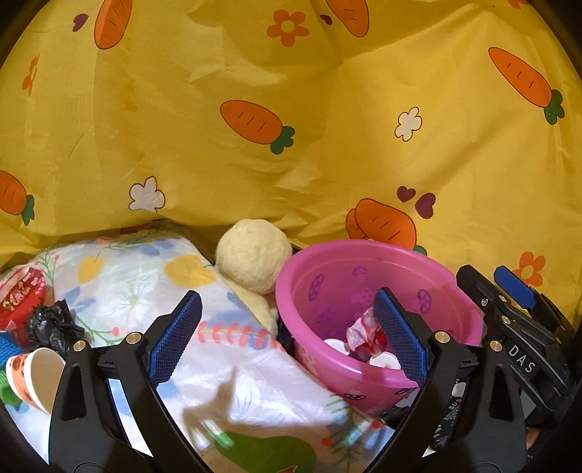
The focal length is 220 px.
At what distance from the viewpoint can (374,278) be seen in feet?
1.079

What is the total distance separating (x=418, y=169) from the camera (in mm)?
329

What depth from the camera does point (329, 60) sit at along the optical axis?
37.3 centimetres

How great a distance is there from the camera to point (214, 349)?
0.203 metres

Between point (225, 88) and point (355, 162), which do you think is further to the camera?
point (355, 162)

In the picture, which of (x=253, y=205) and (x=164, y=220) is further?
(x=253, y=205)

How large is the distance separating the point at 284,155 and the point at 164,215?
0.284 metres

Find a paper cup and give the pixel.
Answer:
(32, 375)

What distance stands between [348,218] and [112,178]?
1.433 ft

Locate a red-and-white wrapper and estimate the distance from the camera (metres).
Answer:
[363,331], 0.294 metres

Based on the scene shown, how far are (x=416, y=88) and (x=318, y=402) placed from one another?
488 millimetres

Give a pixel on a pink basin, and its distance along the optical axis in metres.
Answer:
(363,255), 0.322 metres

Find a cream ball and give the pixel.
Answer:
(254, 255)

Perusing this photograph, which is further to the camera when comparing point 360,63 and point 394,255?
point 360,63

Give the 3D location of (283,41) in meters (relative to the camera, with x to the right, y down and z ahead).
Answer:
(-0.008, -0.371, 0.312)

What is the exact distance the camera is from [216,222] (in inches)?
16.70

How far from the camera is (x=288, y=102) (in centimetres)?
40.3

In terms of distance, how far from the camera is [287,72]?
1.201ft

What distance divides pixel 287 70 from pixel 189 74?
19.5cm

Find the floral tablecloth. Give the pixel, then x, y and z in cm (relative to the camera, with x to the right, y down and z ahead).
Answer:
[145,283], at (-19.6, 7.2, 25.4)

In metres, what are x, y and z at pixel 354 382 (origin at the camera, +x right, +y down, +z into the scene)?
(0.056, 0.128, 0.151)

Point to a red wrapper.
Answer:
[22, 294]

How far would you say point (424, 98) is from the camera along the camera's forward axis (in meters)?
0.287
